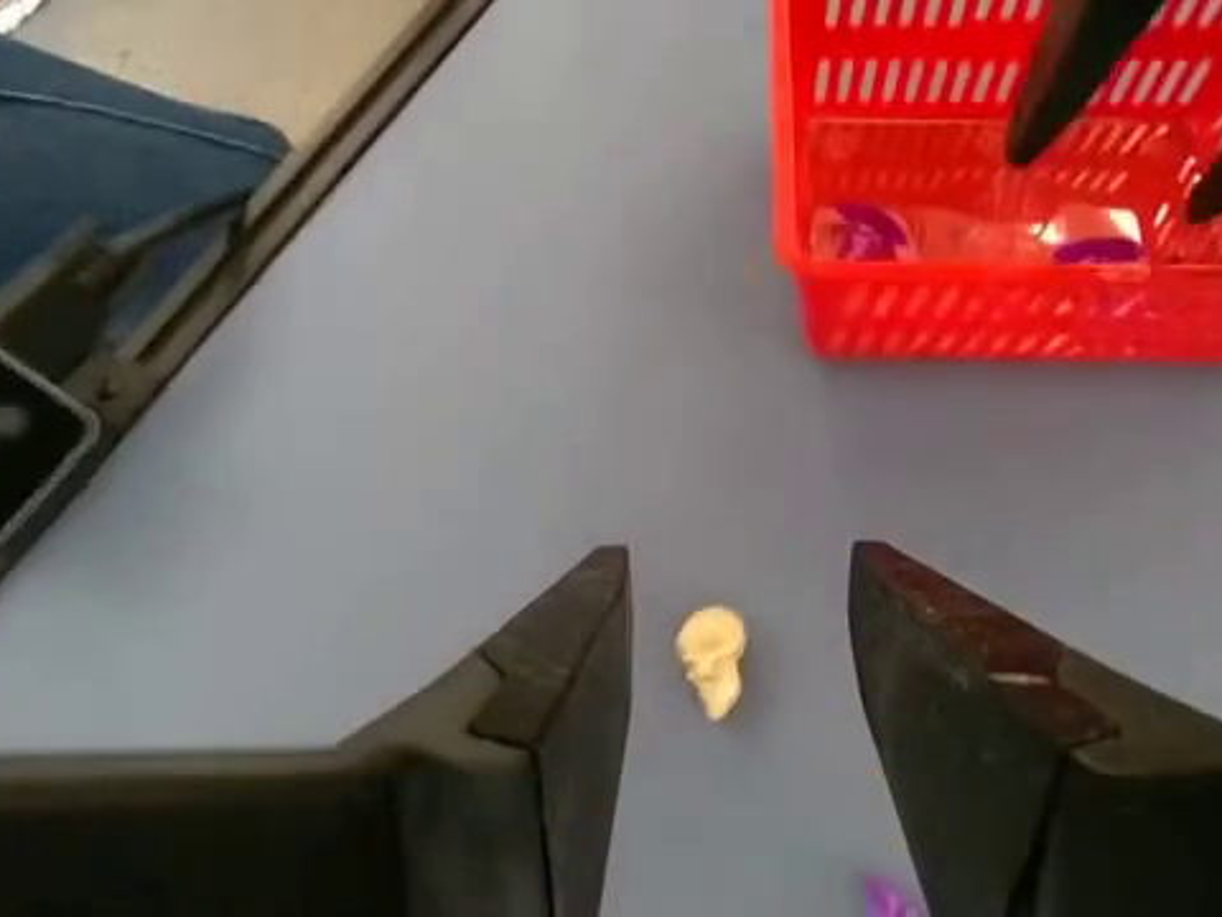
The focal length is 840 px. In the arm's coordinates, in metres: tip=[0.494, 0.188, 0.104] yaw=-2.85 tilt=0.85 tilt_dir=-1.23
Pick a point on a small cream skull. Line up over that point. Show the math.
Small cream skull: pixel (714, 661)
Spot straight below the gripper: (730, 729)
Gap right in the picture ≈ -0.003 m
Gap up in the picture ≈ 0.014 m
Picture right, in the arm's axes = (cos(yaw), sin(yaw)) = (cos(-2.85), sin(-2.85)) = (-0.958, -0.287)
Picture up, in the arm's axes = (-sin(yaw), cos(yaw)) = (0.287, -0.958)
Move = gap right · picture right + gap up · picture up = -0.003 · (-0.958, -0.287) + 0.014 · (0.287, -0.958) = (0.007, -0.013) m
New position = tip + move = (0.494, 0.188) + (0.007, -0.013) = (0.501, 0.175) m
Distance to move = √(0.007² + (-0.013)²) = 0.015 m
Lined up to begin with (within 0.02 m)? 0.015 < 0.02, so yes
